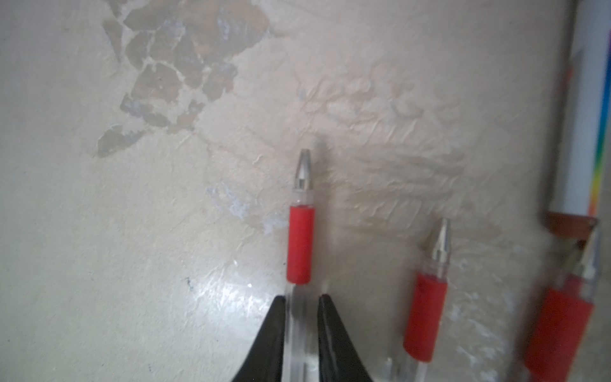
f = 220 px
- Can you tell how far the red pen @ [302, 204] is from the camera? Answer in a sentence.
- The depth of the red pen @ [302, 204] is 3.8 inches.
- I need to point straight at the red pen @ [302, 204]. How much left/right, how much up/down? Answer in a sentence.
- The sideways and vertical offset from the gripper's axis to the red pen @ [302, 204] is 0.1 inches to the right and 1.5 inches up.
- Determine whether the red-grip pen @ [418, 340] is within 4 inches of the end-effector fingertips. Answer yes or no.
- yes
